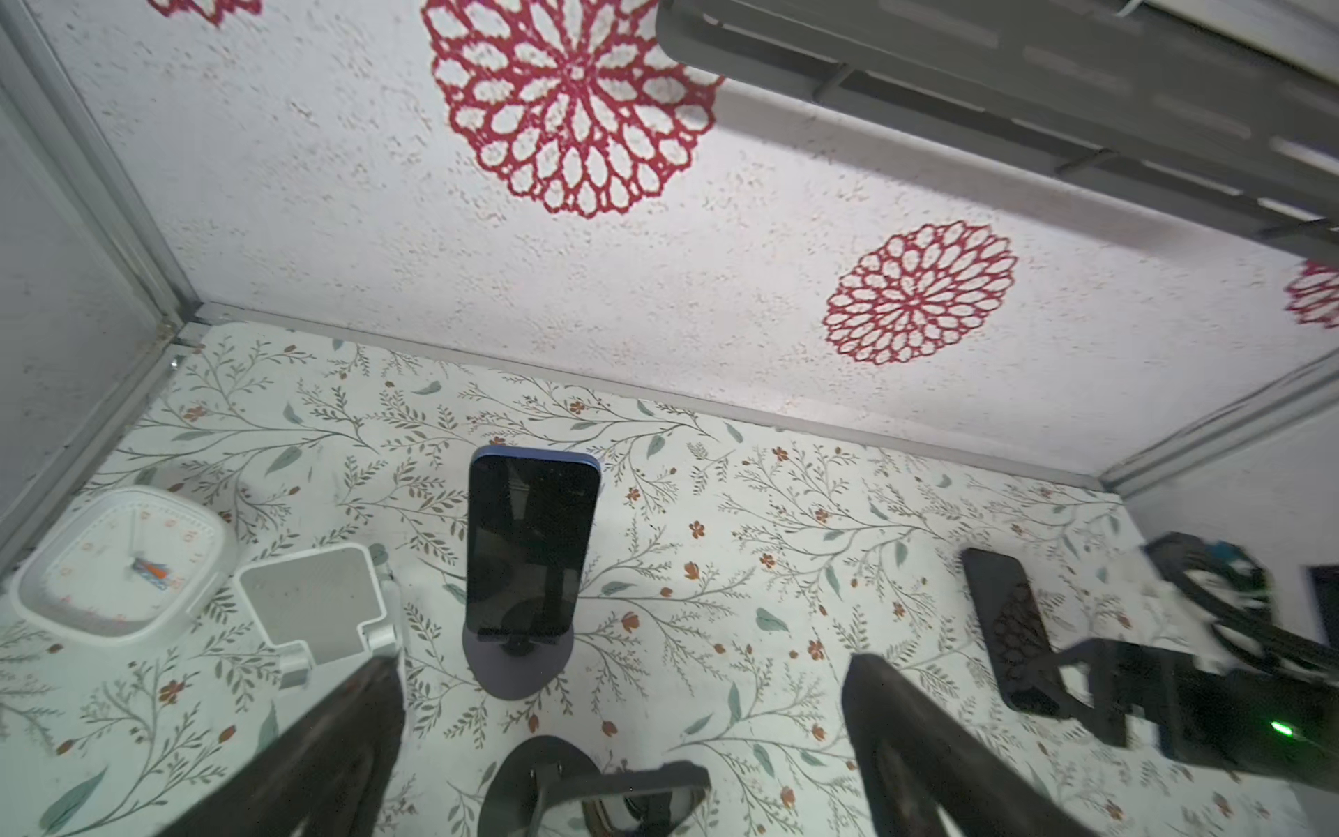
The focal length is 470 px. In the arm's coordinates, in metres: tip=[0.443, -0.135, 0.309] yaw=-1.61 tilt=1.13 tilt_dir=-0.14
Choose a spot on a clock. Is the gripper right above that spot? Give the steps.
Clock: at (120, 572)
Going straight down, the gripper lands at: (545, 760)
Gap right in the picture ~ -0.291 m
Gap up in the picture ~ 0.090 m
Picture right, in the arm's axes = (cos(yaw), sin(yaw)) = (cos(-1.61), sin(-1.61)) = (-0.039, -0.999)
Picture up, in the arm's axes = (-sin(yaw), cos(yaw)) = (0.999, -0.039)
Move = gap right * picture right + gap up * picture up = -0.291 * (-0.039, -0.999) + 0.090 * (0.999, -0.039) = (0.101, 0.287) m
New position = tip + move = (0.443, -0.135) + (0.101, 0.287) = (0.544, 0.152) m
Length of the move = sqrt(0.101**2 + 0.287**2) = 0.304 m
Lined up (within 0.02 m)? 0.304 >= 0.02, so no
